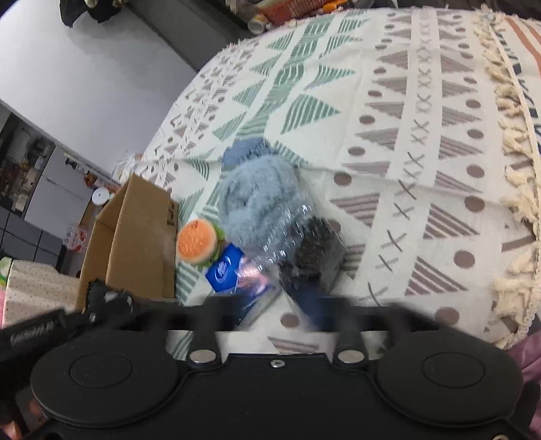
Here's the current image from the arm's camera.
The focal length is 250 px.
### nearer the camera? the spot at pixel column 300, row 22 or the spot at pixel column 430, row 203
the spot at pixel column 430, row 203

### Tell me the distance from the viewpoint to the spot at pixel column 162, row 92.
53 in

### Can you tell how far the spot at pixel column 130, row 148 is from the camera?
51 in

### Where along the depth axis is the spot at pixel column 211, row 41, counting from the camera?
46 in

